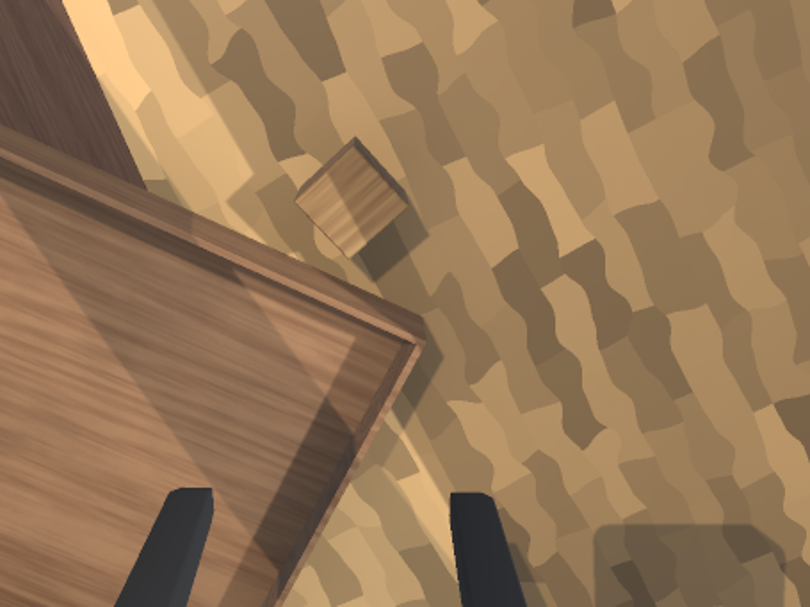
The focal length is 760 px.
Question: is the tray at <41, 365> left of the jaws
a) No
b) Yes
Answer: b

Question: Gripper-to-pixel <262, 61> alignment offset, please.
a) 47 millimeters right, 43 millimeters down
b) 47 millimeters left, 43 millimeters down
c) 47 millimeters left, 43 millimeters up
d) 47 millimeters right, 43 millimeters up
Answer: c

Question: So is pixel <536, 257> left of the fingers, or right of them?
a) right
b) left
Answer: a

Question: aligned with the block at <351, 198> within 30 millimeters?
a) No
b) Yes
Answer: b

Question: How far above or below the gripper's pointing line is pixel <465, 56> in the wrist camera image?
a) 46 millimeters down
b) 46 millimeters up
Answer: b

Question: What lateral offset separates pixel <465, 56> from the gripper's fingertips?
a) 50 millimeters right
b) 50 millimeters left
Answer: a

